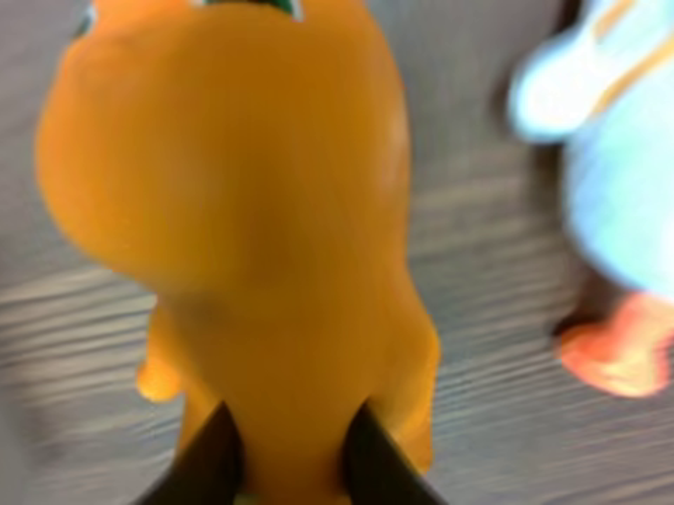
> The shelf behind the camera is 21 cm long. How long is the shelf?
21 cm
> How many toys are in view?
Two toys
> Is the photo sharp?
No, the photo is blurry.
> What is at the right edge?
It is a pale blue and white toy figure with an orange-red foot.
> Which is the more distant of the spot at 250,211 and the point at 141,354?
point at 141,354
